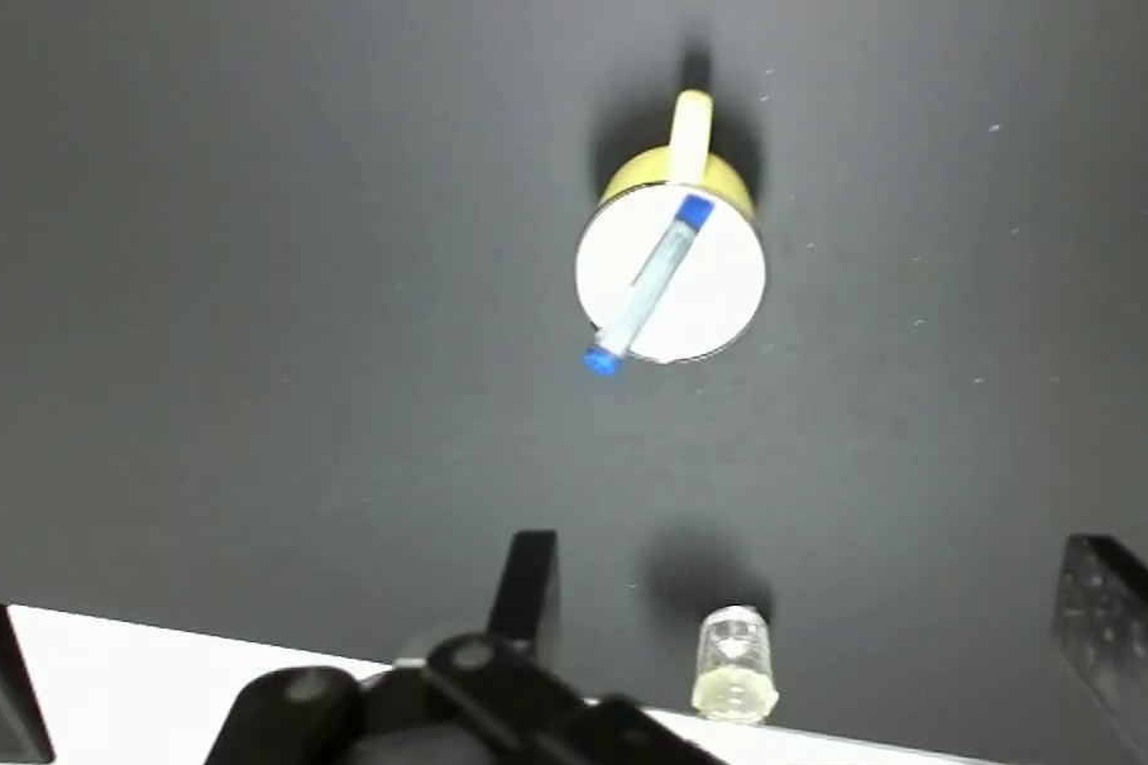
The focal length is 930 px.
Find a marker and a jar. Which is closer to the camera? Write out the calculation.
Marker: at (649, 286), depth ≈ 45.2 cm
Jar: at (733, 665), depth ≈ 63.5 cm
Comparison: 45.2 < 63.5
Closer: marker
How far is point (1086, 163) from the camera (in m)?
0.494
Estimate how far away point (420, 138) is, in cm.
51.5
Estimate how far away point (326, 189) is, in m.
0.536
